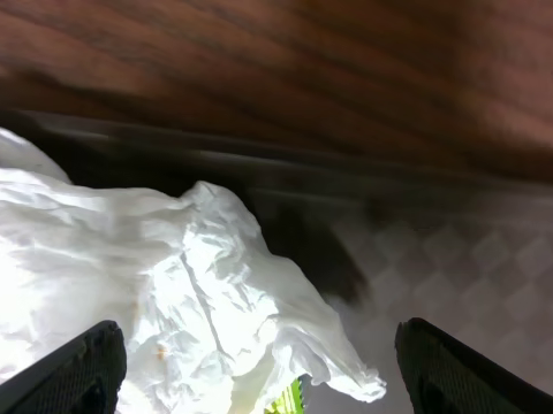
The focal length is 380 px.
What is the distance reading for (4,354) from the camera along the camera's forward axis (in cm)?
10.5

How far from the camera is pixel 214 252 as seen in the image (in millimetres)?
108

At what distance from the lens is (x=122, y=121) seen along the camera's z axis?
0.12 metres

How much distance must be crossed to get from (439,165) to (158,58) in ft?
0.32

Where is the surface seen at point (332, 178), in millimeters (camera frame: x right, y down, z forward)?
(18, -9, 125)

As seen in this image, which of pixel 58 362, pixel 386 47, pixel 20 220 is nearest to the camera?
pixel 58 362

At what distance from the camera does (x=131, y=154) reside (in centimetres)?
11.7

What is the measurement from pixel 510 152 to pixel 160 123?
119mm

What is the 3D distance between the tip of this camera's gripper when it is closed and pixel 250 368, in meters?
0.02

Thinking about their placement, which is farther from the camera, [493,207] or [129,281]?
[493,207]

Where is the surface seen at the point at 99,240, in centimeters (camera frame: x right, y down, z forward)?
(-5.1, 1.0, 10.5)

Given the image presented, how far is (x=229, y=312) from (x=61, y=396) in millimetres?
47

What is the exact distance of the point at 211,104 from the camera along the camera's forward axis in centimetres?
11.8

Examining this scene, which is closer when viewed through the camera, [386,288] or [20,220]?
[20,220]

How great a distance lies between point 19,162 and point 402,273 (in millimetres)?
127

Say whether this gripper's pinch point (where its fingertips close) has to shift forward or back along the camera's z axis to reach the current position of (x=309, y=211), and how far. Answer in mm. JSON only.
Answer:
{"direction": "forward", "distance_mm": 31}

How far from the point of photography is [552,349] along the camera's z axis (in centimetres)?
14.6

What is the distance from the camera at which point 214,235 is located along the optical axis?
0.11 meters

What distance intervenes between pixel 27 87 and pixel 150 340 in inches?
3.38

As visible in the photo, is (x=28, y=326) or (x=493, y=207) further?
(x=493, y=207)

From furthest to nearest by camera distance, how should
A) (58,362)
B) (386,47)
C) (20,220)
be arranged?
(386,47), (20,220), (58,362)

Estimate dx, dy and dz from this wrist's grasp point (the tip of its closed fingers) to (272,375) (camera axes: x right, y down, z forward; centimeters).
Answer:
(0.4, 1.5, 1.4)

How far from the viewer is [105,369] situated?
9.4cm

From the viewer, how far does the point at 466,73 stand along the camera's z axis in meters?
0.13

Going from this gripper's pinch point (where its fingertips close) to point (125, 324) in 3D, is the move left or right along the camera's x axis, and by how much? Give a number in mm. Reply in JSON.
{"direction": "left", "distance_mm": 38}

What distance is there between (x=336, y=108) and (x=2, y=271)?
0.11 meters

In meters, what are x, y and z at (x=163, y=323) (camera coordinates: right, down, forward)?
(-0.033, 0.034, 0.108)
